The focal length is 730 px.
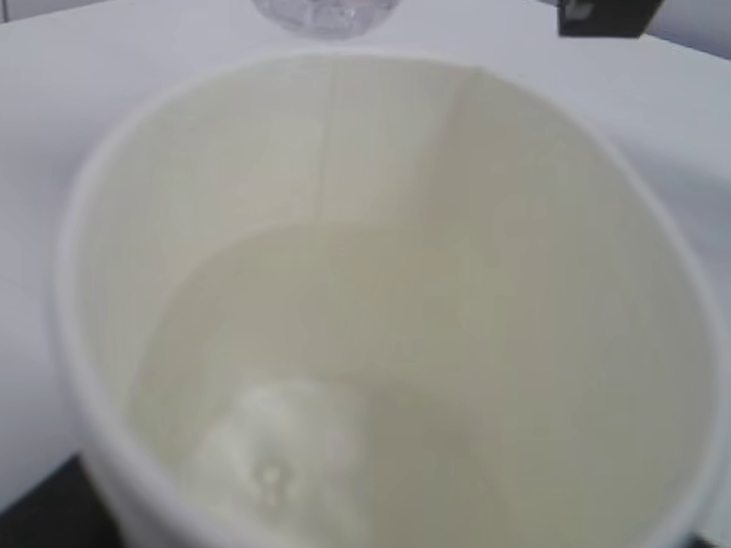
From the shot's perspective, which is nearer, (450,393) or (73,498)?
(73,498)

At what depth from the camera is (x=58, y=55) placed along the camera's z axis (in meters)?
0.366

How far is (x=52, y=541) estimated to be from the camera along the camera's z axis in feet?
0.241

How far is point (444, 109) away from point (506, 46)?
0.429m

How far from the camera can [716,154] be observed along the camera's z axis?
41.2 centimetres

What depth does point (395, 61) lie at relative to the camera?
10.7 cm

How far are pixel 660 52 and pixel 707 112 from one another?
114 mm

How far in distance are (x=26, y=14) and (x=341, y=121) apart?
1.246 ft

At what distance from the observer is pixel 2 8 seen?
39.7 cm

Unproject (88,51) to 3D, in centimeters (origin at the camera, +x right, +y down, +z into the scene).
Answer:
(-14.7, -11.8, 37.8)

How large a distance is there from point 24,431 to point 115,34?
0.935 feet

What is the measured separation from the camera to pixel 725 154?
1.359 ft

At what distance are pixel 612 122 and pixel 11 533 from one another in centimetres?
40.9

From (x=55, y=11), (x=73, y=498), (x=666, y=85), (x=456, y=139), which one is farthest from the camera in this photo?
(x=666, y=85)

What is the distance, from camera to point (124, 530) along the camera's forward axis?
76mm

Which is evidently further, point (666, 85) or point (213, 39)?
point (666, 85)

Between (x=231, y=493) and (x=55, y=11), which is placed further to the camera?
(x=55, y=11)

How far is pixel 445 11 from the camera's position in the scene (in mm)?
558

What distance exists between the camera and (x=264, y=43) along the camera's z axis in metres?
0.430

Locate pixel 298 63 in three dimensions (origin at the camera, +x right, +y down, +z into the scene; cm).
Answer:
(-0.9, -3.0, 10.2)

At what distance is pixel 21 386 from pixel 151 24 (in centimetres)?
29.2

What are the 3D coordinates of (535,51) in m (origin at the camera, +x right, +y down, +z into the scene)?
(0.119, -0.156, 0.511)

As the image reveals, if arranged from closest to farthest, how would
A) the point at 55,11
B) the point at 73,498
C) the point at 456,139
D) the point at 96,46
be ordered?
1. the point at 73,498
2. the point at 456,139
3. the point at 96,46
4. the point at 55,11
